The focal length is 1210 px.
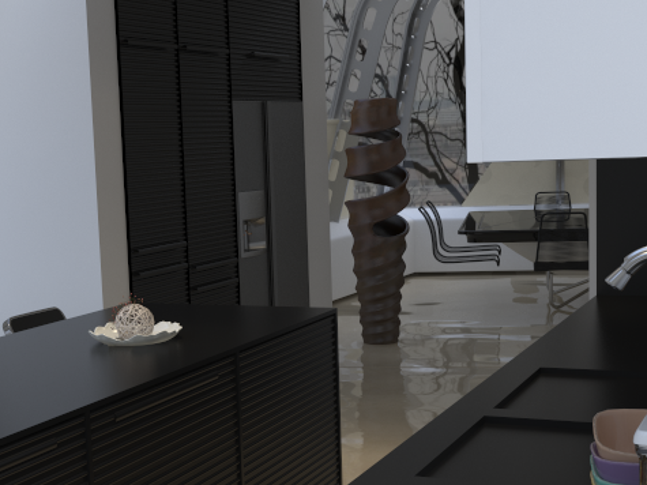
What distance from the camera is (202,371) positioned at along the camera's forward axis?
12.8ft

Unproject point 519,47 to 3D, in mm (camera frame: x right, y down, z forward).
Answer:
(227, -227, 1444)

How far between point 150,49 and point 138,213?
87 centimetres

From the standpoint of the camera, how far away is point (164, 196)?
6.53 meters

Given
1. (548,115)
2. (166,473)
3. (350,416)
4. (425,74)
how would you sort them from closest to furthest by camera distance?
(548,115), (166,473), (350,416), (425,74)

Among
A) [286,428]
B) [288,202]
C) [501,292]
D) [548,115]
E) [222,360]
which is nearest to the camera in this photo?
[548,115]

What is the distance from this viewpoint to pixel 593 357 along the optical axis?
148 inches

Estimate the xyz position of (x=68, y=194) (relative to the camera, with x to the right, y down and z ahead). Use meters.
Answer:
(-1.28, -0.24, 6.01)

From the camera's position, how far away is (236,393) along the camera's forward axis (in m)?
4.14

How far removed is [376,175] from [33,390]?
606 centimetres

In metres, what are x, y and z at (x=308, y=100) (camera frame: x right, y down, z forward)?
(-0.11, -0.97, 8.30)

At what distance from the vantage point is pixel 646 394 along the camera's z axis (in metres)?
3.31

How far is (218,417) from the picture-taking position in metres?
4.02

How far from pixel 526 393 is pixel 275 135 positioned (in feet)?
15.2

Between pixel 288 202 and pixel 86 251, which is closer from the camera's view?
pixel 86 251

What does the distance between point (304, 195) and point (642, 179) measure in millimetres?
3446

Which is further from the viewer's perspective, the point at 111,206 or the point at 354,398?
the point at 354,398

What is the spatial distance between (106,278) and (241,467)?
6.90 ft

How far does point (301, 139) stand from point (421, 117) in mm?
5527

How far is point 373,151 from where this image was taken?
891 cm

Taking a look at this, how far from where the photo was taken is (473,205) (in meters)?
13.7

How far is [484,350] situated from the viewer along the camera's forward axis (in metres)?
8.73

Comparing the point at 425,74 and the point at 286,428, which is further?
the point at 425,74
